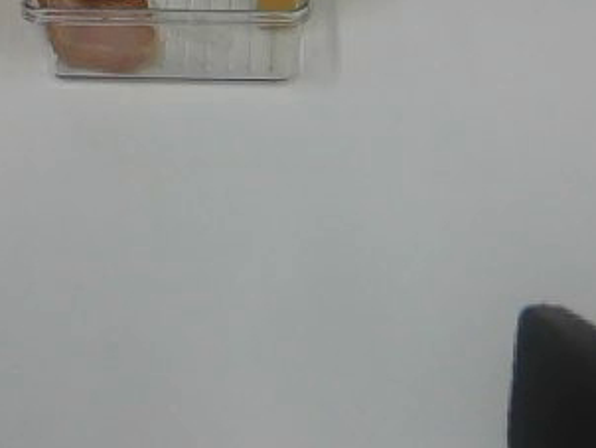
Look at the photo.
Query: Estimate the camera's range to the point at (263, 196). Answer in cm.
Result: 43.4 cm.
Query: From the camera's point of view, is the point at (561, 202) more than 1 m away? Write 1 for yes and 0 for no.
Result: 0
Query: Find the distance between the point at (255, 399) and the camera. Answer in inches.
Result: 14.9 in.
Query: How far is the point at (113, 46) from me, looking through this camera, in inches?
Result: 17.9 in.
